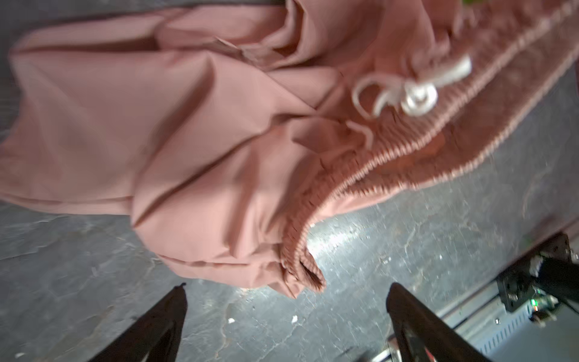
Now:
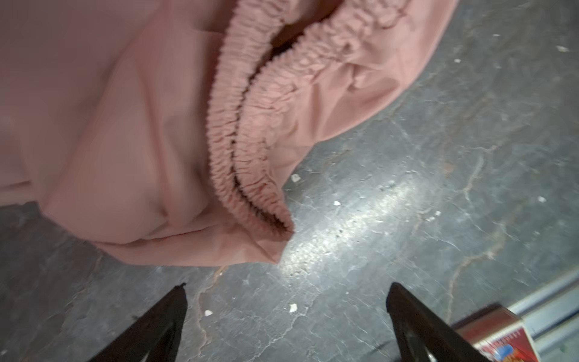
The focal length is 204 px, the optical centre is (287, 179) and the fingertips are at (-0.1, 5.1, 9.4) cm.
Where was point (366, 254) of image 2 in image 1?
[346, 282]
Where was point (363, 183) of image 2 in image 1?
[351, 234]
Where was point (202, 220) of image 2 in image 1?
[252, 257]
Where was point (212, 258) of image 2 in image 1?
[247, 283]
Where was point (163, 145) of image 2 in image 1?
[248, 206]
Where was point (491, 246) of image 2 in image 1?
[415, 283]
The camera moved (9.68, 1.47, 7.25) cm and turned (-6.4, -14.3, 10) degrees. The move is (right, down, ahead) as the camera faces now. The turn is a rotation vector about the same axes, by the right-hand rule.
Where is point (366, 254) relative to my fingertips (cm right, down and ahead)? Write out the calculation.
Match in image 1: (346, 282)
Lens distortion: small
With the camera's turn undone = (346, 282) rotated by (6.4, 14.3, -10) degrees = (419, 248)
Parallax in x = 419 - 366 = 53 px
Pixels from centre = 419 - 287 = 132 px
Depth = (focal length * move right - pixels from centre * move ahead) / parallax = (204 * 9.68 - 132 * 7.25) / 53 = (1974.72 - 957) / 53 = 1017.72 / 53 = 19.2 cm
Right of the camera ≈ 7.4 cm
Down from the camera ≈ 6.6 cm
Offset = (right, down, depth) - fingertips = (7.4, 6.6, 19.2) - (-0.1, 5.1, 9.4) = (7.5, 1.5, 9.8) cm
If I closed now, would that point be between the fingertips? no
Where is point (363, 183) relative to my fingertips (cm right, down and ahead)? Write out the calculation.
Match in image 1: (351, 234)
Lens distortion: small
With the camera's turn undone = (351, 234) rotated by (6.4, 14.3, -10) degrees = (419, 198)
Parallax in x = 419 - 363 = 56 px
Pixels from centre = 419 - 287 = 132 px
Depth = (focal length * move right - pixels from centre * move ahead) / parallax = (204 * 9.68 - 132 * 7.25) / 56 = (1974.72 - 957) / 56 = 1017.72 / 56 = 18.2 cm
Right of the camera = (x - centre x) * depth / focal length = (363 - 287) * 18.2 / 204 = 6.8 cm
Down from the camera = (y - centre y) * depth / focal length = (183 - 179) * 18.2 / 204 = 0.4 cm
Offset = (right, down, depth) - fingertips = (6.8, 0.4, 18.2) - (-0.1, 5.1, 9.4) = (6.9, -4.7, 8.8) cm
If I closed now, would that point be between the fingertips? no
